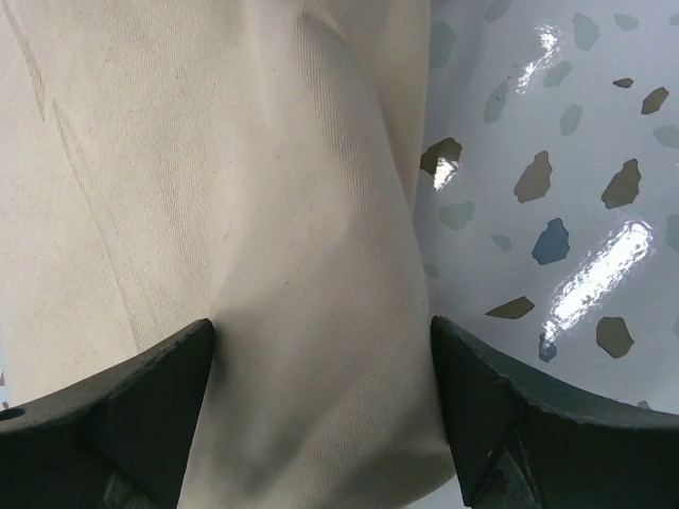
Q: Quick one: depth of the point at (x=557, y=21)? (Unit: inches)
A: About 6.2 inches.
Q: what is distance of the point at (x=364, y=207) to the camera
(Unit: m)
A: About 0.118 metres.
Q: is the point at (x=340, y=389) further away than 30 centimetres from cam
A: Nope.
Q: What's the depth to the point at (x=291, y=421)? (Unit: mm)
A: About 125 millimetres.
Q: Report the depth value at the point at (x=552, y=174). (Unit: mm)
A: About 161 millimetres.
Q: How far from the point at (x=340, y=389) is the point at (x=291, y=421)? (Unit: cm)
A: About 1.9 centimetres.
